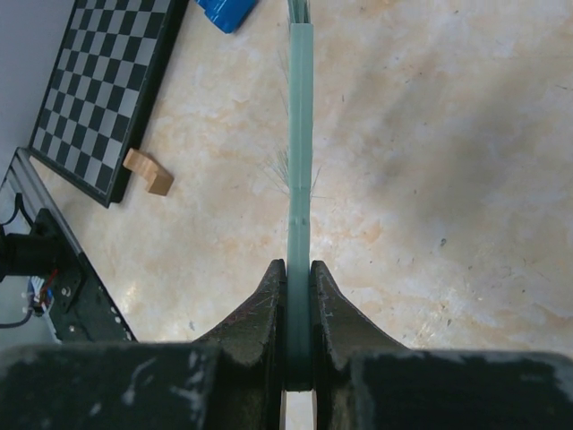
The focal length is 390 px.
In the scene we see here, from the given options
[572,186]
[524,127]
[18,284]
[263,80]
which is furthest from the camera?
[18,284]

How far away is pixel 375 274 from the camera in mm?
303

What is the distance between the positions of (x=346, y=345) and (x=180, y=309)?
1.285ft

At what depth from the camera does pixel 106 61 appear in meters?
0.583

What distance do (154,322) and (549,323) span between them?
1.308ft

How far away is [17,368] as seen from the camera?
0.036m

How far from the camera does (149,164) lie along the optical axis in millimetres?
490

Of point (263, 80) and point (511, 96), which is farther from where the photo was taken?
point (263, 80)

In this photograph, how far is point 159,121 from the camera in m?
0.515

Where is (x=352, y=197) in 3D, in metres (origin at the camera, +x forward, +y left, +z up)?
(0.326, -0.056, 0.015)

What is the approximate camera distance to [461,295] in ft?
0.859

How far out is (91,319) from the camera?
0.538 meters

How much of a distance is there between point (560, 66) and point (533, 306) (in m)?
0.159

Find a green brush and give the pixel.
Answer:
(300, 135)

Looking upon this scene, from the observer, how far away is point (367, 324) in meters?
0.091

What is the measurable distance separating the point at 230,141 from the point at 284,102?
0.078 meters

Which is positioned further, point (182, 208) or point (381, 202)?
point (182, 208)

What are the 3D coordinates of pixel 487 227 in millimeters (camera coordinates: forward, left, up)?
(258, -139, -8)
